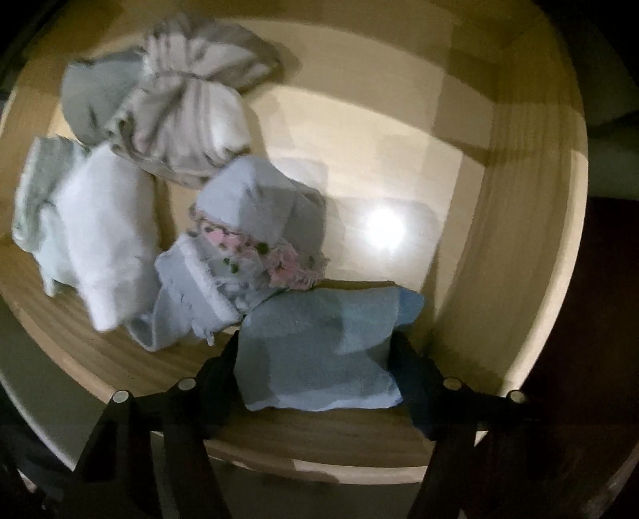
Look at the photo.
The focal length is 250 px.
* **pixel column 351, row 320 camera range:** 10 cm.
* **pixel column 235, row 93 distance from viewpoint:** 9 cm.
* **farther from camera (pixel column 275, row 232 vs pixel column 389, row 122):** Pixel column 389, row 122.
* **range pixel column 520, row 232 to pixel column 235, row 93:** 14 cm.
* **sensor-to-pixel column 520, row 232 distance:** 8 cm.
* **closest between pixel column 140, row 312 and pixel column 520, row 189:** Pixel column 520, row 189.
